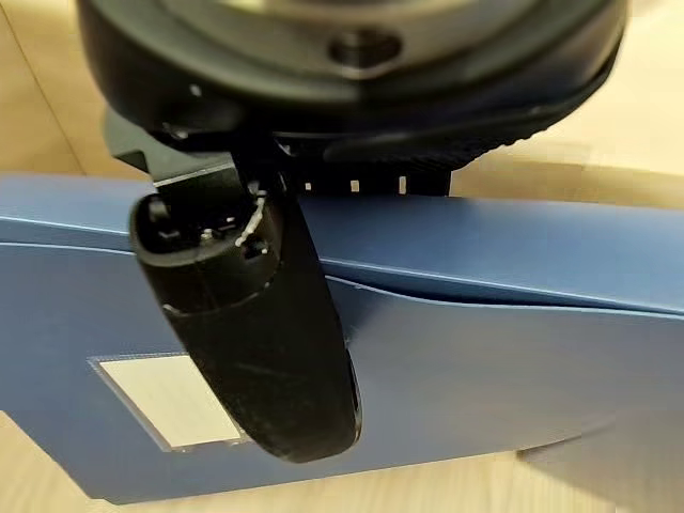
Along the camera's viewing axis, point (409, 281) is 8.3cm out.
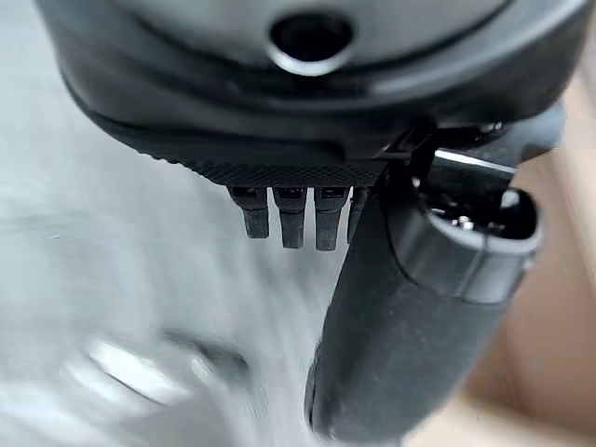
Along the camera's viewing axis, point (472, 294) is 5.4cm out.
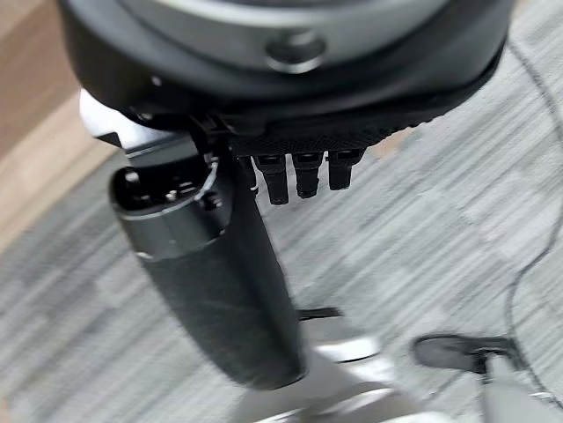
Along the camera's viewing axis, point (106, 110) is 5.7cm out.
